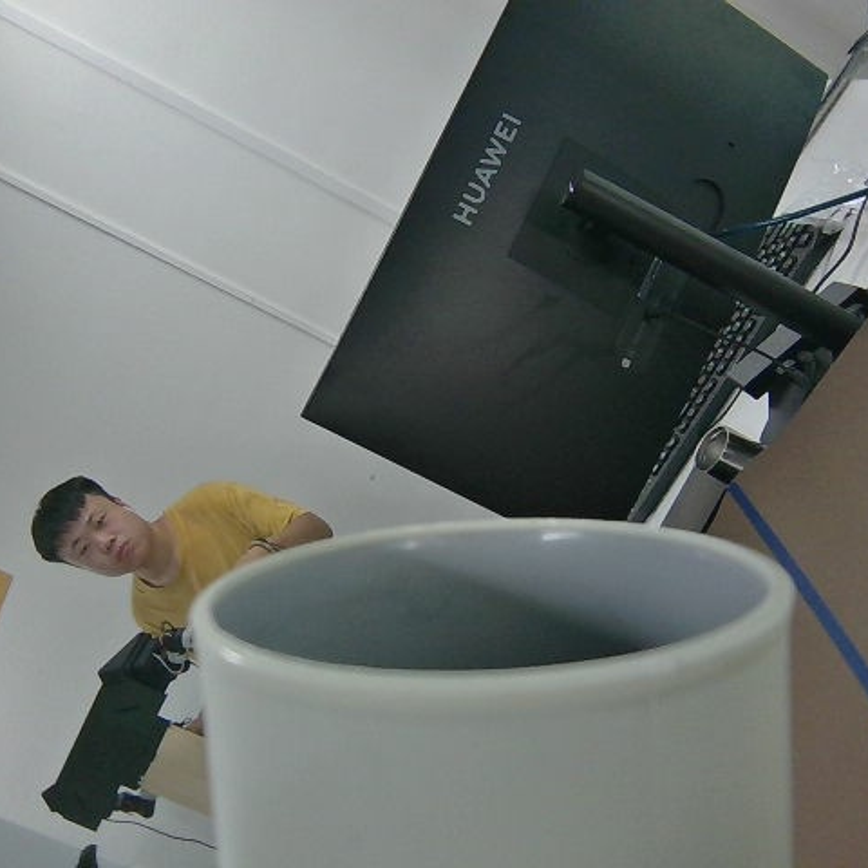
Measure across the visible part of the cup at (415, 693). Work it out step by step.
Real size ≈ 8.4 cm
Opposite edges: (203, 693), (787, 693)
Size in pixels = 787 − 203 = 584 px
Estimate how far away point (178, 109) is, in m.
2.343
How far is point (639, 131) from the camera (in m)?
0.766
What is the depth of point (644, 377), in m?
0.777
